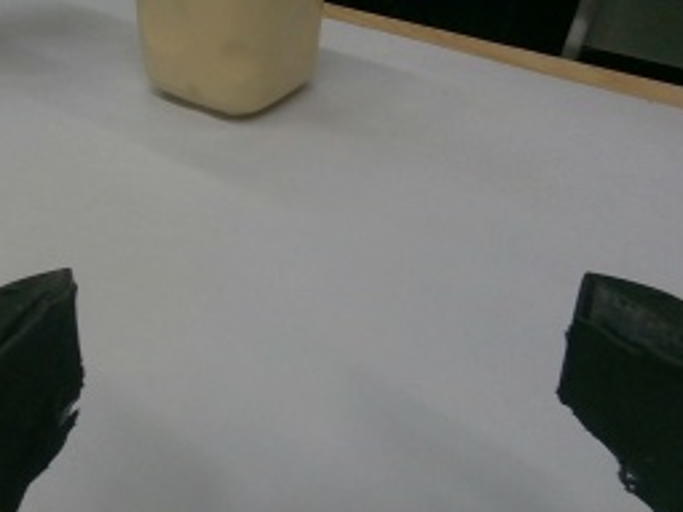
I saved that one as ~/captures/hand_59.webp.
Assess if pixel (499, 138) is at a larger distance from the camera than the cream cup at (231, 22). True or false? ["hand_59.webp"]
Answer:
True
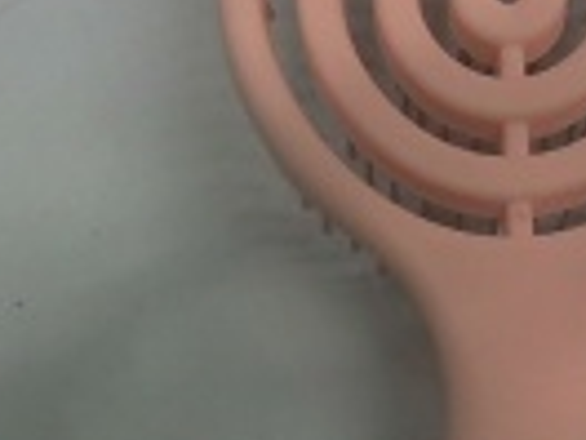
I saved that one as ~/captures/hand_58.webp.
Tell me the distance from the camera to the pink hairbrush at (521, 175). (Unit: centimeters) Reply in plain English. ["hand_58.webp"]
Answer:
Relative to the camera, the pink hairbrush at (521, 175) sits at a depth of 11.7 cm.
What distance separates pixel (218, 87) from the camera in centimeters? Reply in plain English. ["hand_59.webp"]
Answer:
From the lens, pixel (218, 87) is about 29.9 cm away.
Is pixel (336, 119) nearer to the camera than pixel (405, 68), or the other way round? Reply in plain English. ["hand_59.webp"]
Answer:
Measured from the camera, the closer of pixel (405, 68) and pixel (336, 119) is pixel (336, 119).
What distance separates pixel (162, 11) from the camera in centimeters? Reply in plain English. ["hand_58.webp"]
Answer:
Along the camera's viewing axis, pixel (162, 11) is 16.7 cm out.
